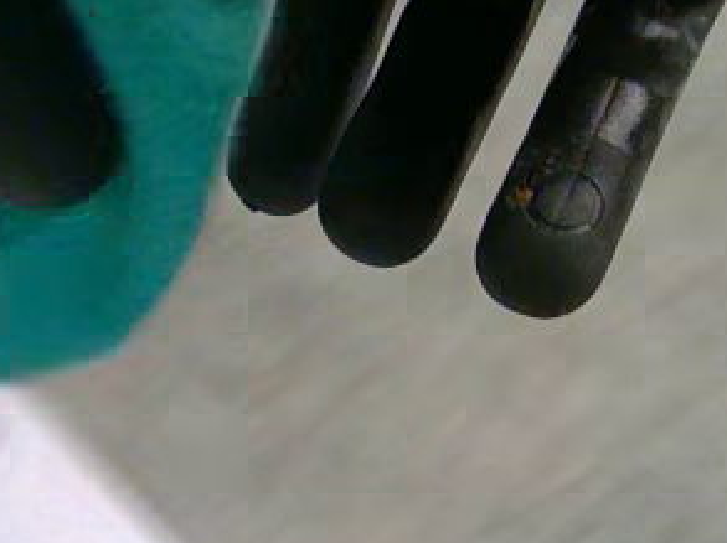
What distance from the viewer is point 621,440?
23.92 inches

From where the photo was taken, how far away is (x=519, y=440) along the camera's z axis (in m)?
0.608

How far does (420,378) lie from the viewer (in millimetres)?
602

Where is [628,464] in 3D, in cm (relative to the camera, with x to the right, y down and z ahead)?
(15.8, 11.7, 61.0)

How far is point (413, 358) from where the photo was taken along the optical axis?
600 mm

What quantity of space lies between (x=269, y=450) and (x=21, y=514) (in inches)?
6.37

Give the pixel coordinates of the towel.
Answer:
(112, 23)

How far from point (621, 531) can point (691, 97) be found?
26.1cm

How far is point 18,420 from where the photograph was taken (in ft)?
1.884

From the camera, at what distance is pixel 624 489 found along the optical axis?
613mm

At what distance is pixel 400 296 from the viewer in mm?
593

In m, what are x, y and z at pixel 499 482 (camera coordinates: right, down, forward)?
(0.082, 0.130, 0.613)

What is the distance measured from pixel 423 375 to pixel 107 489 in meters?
0.212

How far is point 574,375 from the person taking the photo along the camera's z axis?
60.1 cm
